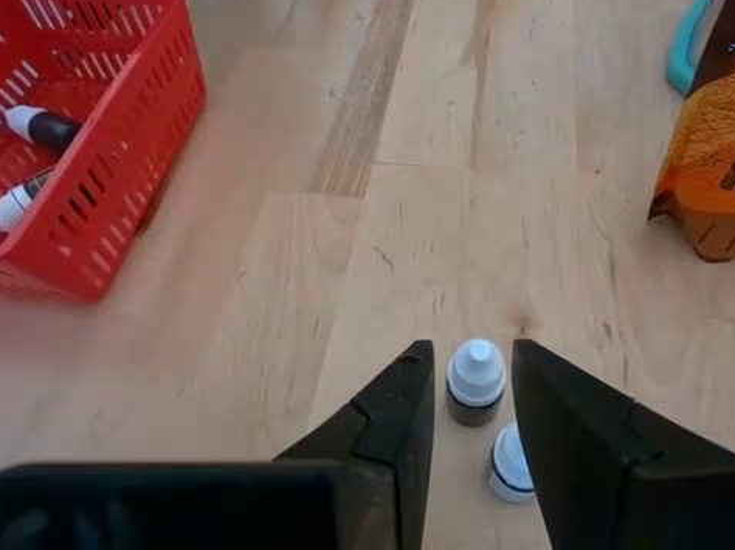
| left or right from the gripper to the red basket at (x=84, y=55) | left |
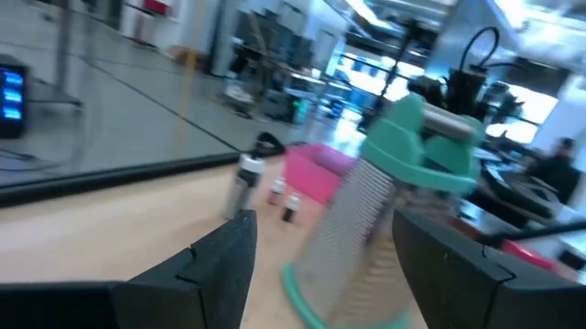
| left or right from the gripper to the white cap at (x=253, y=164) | left |
